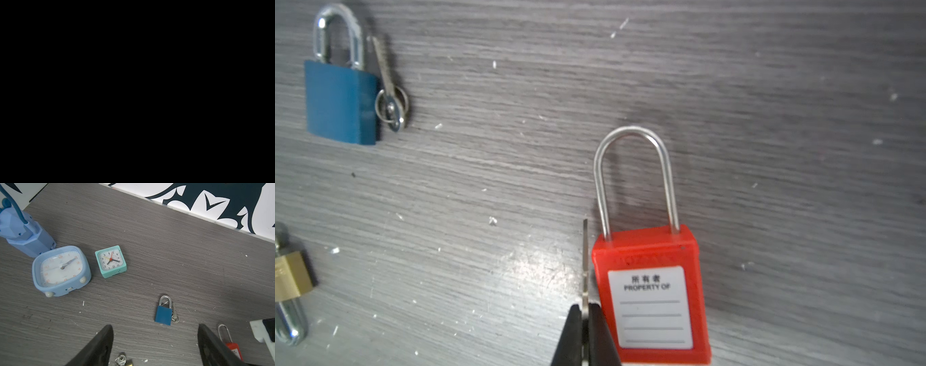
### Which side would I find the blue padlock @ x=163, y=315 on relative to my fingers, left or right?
Right.

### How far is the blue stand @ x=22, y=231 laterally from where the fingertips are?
Left 24.4 centimeters.

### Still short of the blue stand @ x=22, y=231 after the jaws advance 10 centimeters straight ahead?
Yes.

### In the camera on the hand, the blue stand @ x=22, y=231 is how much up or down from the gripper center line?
Up 5.1 centimeters.

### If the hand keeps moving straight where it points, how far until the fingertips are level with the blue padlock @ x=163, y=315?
12.3 centimeters.

